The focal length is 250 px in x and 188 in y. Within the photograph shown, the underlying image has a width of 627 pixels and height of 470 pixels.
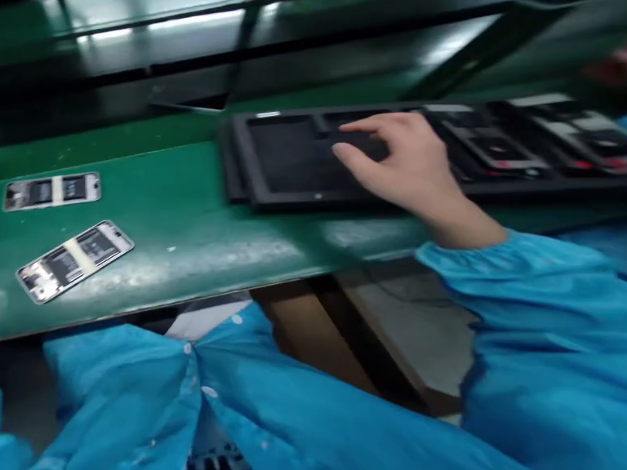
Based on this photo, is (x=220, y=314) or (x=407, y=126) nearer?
(x=407, y=126)

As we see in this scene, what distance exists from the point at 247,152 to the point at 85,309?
0.381m

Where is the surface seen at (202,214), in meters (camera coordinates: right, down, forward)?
(-0.139, -0.035, 0.385)

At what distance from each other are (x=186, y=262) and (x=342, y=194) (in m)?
0.242

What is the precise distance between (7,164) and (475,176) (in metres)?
0.734

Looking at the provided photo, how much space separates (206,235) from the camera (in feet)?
1.234

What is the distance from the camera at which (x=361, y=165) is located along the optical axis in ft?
1.127

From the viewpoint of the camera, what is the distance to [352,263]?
1.669 feet

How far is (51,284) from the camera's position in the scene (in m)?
0.252

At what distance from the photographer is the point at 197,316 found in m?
0.527

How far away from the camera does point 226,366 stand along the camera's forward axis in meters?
0.364

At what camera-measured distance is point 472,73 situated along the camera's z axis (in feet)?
1.858

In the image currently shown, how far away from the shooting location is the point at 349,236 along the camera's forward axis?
48.0 centimetres

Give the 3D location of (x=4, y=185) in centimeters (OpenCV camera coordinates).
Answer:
(-46.8, -10.0, 24.4)

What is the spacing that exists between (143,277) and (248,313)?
0.291m

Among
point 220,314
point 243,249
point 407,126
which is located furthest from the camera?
point 220,314

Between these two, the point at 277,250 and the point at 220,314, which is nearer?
the point at 277,250

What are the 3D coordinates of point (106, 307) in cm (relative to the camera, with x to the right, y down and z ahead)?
(-24.0, 14.3, 28.7)

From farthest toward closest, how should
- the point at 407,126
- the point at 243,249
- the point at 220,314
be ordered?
the point at 220,314, the point at 243,249, the point at 407,126

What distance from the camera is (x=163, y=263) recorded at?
1.105ft

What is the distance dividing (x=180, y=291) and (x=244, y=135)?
32.5cm

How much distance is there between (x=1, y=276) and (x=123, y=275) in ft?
0.635

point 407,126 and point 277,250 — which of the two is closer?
point 407,126
